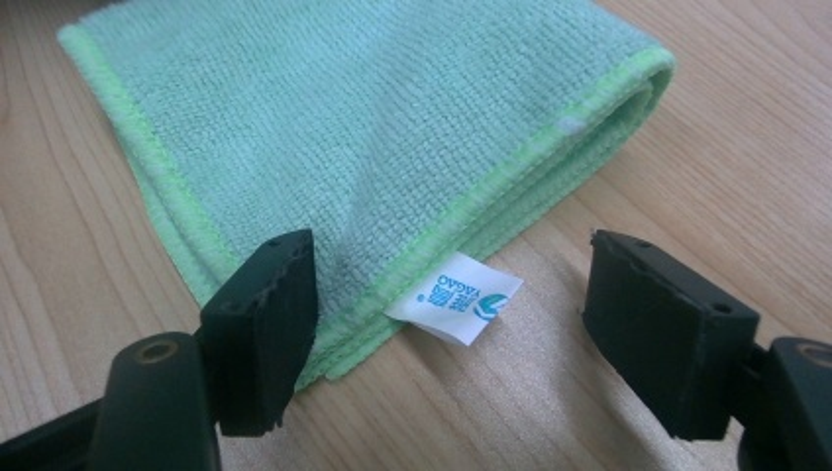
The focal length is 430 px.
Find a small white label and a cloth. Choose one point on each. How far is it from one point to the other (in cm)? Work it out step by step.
Small white label: at (452, 305), depth ~ 9.0 cm
Cloth: at (391, 122), depth ~ 10.1 cm
Gap in the image plane ~ 4.3 cm
Depth gap = 10.1 - 9.0 = 1.1 cm
Total distance = sqrt(gap in the image plane**2 + depth gap**2) = sqrt(4.3**2 + 1.1**2) = 4.4 cm
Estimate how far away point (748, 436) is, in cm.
6.1
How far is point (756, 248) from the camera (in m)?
0.113
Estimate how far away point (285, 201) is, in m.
0.099
